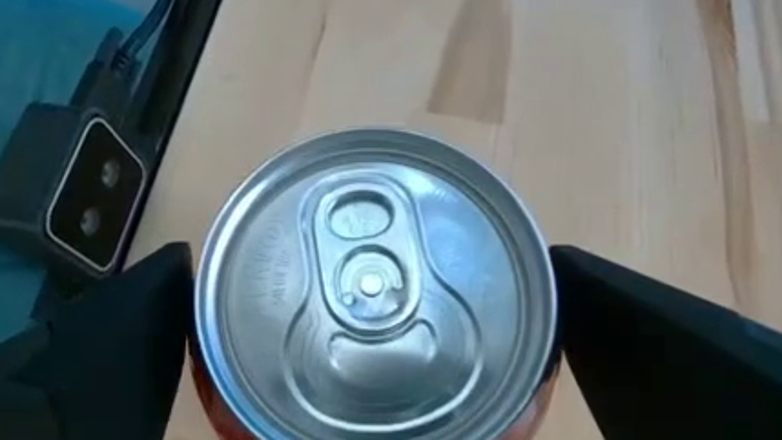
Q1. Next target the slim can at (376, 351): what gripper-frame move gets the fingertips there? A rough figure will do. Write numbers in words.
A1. Zero inches to the left, zero inches down, one inch back.

